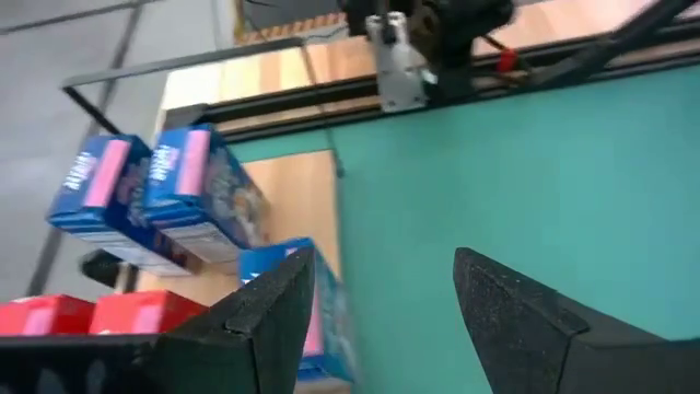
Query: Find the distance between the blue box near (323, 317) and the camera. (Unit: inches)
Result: About 7.2 in
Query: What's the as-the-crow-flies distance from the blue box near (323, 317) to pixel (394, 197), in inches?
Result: About 8.6 in
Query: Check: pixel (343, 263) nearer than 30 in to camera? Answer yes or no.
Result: Yes
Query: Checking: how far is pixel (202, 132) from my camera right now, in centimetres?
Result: About 24.6 cm
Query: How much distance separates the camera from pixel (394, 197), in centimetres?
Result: About 38.4 cm
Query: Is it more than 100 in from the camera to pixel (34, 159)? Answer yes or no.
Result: No
